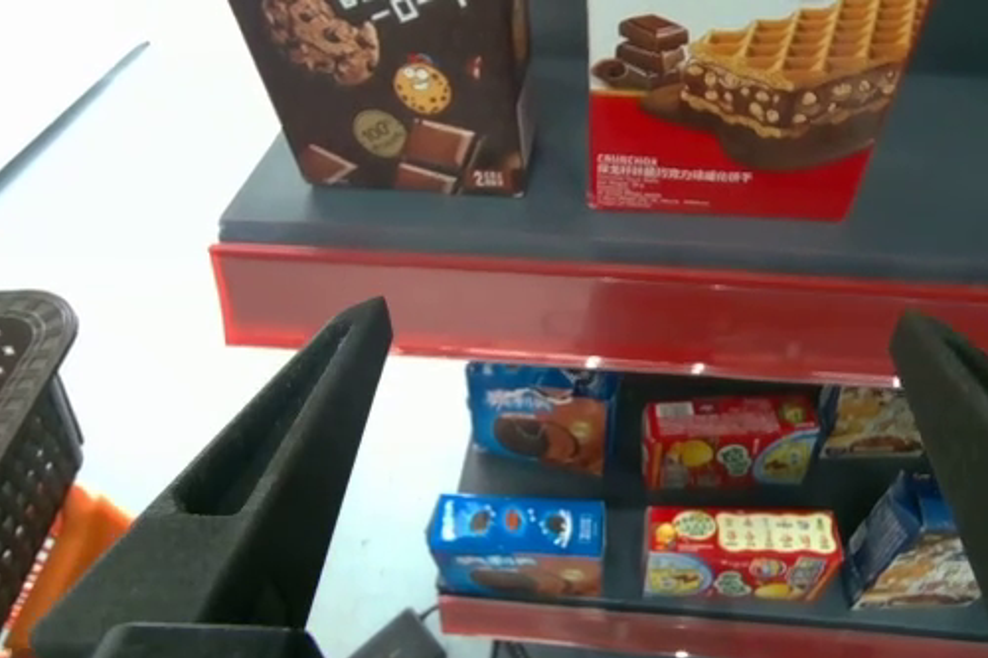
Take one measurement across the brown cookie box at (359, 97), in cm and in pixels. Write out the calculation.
Real span ≈ 9.3 cm
Endpoints: (271, 97), (522, 97)
Span in the image = 522 - 271 = 251 px
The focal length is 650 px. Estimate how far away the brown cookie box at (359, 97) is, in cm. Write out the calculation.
Distance = focal length × real span / span in the image = 650 × 9.3 / 251 = 24.1 cm
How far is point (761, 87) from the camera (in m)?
0.208
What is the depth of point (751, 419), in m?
0.584
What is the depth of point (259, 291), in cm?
25.2
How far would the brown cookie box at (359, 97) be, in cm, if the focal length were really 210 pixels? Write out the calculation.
Distance = focal length × real span / span in the image = 210 × 9.3 / 251 = 7.8 cm
